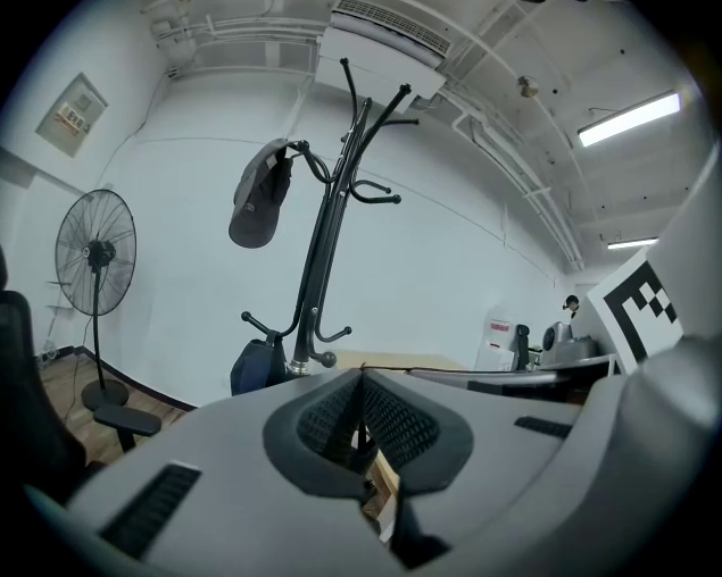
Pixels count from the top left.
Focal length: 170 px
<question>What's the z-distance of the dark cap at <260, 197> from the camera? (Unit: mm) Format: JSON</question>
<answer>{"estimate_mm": 392}</answer>
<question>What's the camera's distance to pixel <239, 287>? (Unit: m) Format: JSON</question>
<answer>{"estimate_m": 1.029}</answer>
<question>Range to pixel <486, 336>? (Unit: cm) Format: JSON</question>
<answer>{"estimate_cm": 175.4}</answer>
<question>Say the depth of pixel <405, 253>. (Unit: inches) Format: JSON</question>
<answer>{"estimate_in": 56.4}</answer>
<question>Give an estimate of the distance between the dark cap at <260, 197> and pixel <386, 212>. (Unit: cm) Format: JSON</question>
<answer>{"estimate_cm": 115.9}</answer>
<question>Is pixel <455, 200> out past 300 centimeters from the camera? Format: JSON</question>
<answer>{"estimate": false}</answer>
